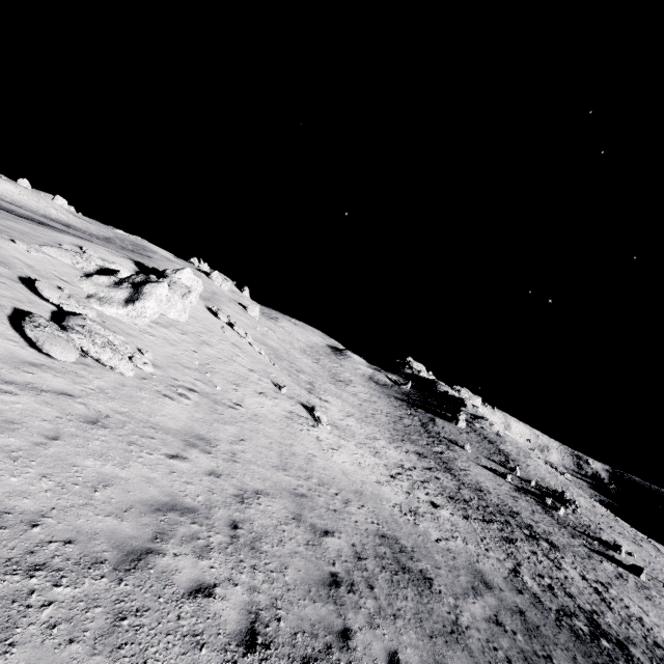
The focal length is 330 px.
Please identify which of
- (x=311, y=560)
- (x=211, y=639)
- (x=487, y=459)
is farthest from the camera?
(x=487, y=459)

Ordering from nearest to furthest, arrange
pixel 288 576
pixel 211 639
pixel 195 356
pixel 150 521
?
pixel 211 639, pixel 150 521, pixel 288 576, pixel 195 356

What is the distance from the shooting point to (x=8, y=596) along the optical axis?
3697 mm

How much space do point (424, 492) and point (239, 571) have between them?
819 inches

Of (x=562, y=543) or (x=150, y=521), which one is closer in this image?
(x=150, y=521)

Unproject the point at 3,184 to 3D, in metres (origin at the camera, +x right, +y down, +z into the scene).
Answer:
(-38.51, -17.34, 38.94)

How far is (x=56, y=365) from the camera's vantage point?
8906mm

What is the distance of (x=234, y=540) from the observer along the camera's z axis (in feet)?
23.6

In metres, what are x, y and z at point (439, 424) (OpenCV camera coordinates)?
(22.03, 19.05, 68.12)

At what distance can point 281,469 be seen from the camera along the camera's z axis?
1305cm

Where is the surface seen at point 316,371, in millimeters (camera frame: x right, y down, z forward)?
(-2733, 7256, 60312)

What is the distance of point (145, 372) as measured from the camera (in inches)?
491

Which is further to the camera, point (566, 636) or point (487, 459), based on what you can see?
point (487, 459)

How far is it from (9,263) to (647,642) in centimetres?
3405

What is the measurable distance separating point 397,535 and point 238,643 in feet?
35.4

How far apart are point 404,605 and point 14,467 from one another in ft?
30.8

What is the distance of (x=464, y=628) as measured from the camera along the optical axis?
9.54 meters

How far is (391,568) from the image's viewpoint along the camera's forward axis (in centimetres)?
1071

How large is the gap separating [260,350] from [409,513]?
17310 mm

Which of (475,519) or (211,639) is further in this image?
(475,519)

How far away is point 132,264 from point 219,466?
19325 mm

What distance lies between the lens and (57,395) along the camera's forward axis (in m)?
7.90

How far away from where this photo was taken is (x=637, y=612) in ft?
69.1
